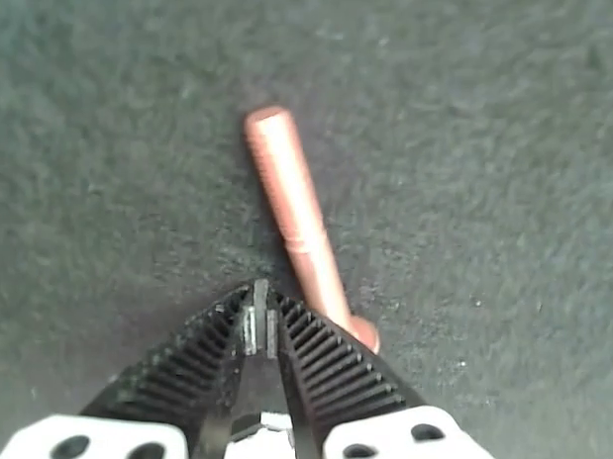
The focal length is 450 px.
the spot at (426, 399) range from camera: 176 millimetres.
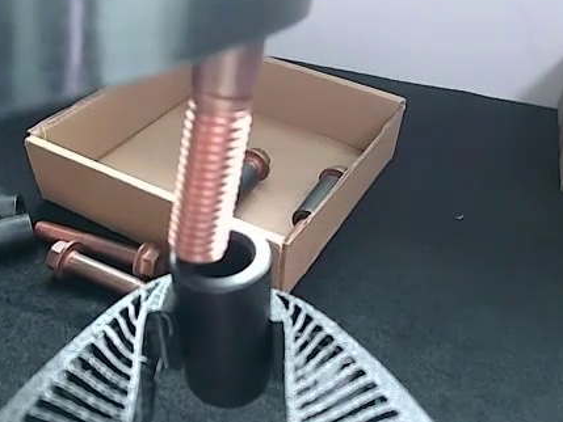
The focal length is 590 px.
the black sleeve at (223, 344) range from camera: 117 millimetres.
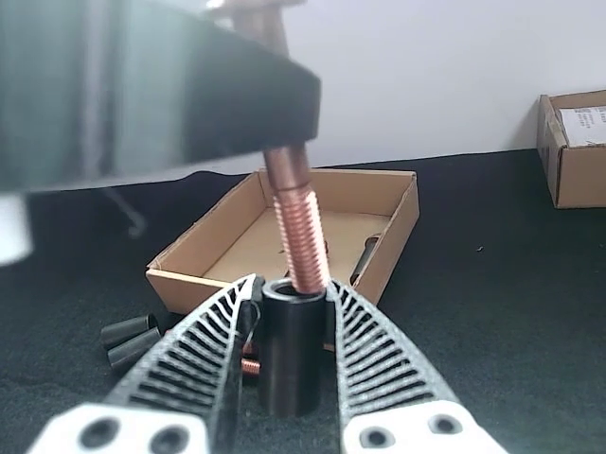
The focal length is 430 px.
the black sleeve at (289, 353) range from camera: 119 millimetres.
